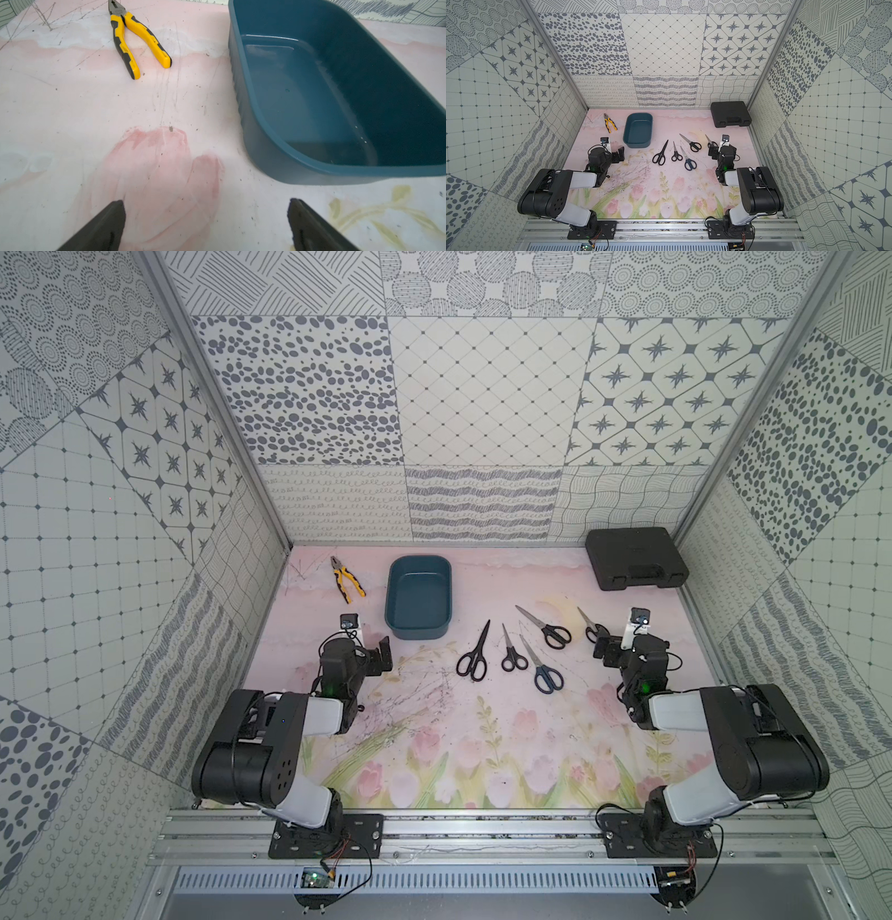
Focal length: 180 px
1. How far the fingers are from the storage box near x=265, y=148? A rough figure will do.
Around 59 mm.
